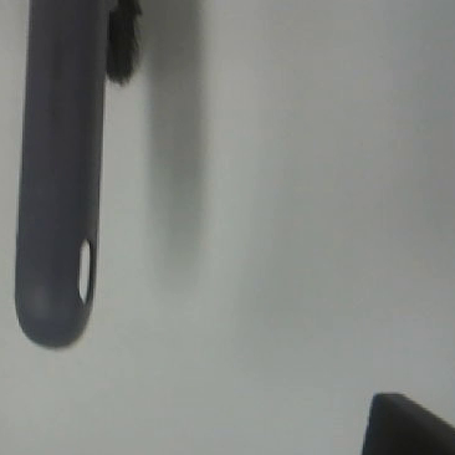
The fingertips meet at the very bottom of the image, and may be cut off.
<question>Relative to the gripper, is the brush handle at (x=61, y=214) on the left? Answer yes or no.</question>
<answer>Yes</answer>
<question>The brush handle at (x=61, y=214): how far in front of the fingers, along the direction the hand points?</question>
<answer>10.4 cm in the pointing direction.</answer>
